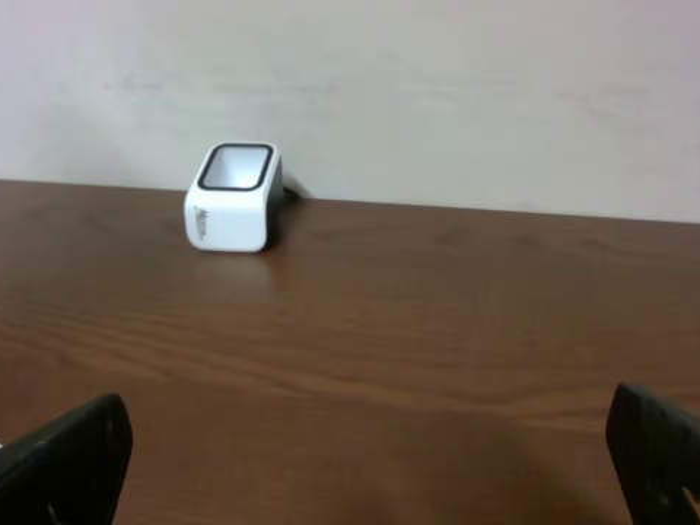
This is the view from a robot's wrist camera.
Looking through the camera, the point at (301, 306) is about sixteen inches away.
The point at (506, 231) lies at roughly twenty-one inches from the camera.
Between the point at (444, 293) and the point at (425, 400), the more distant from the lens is the point at (444, 293).
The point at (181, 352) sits fourteen inches from the camera.
